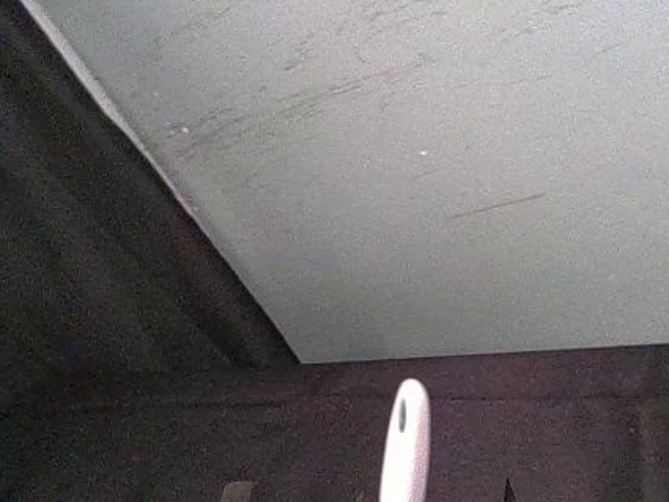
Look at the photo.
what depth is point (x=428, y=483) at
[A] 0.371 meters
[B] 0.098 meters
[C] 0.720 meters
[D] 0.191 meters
A
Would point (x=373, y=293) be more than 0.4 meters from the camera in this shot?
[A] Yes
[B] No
A
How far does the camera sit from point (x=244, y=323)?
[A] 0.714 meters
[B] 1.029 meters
B
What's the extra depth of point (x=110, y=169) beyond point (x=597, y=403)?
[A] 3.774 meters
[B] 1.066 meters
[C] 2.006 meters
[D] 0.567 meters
D
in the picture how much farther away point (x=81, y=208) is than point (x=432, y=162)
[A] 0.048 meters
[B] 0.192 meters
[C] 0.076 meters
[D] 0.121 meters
B
